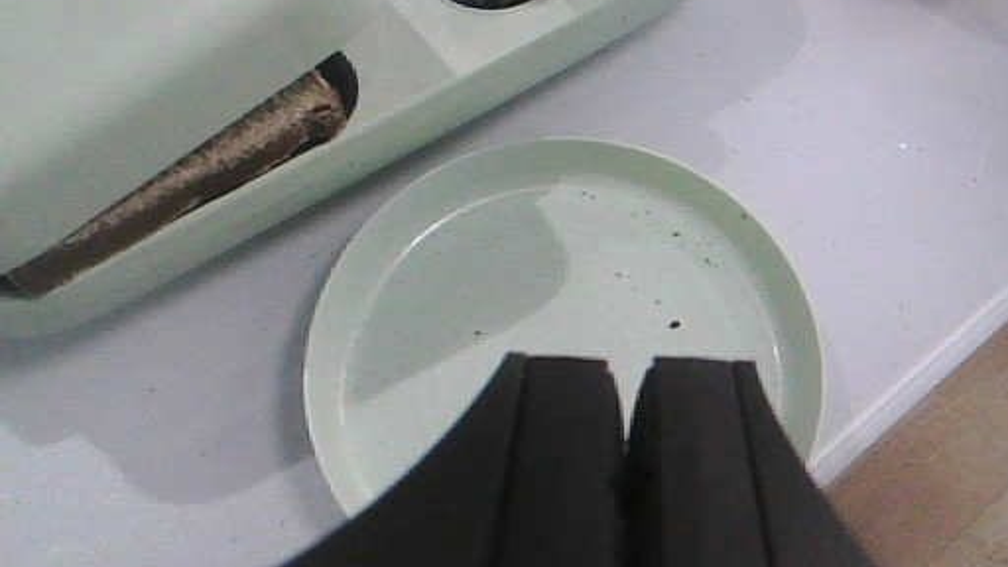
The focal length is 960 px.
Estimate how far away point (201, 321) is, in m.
0.358
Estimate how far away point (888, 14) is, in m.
0.483
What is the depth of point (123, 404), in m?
0.340
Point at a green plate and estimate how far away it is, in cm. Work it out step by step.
Location: (473, 270)
Edges: (308, 342), (801, 286)
Span in the image = √((801 - 308)² + (342 - 286)²) = 496 px
True span ≈ 18.3 cm
Distance = focal length × true span / span in the image = 960 × 18.3 / 496 = 35.4 cm
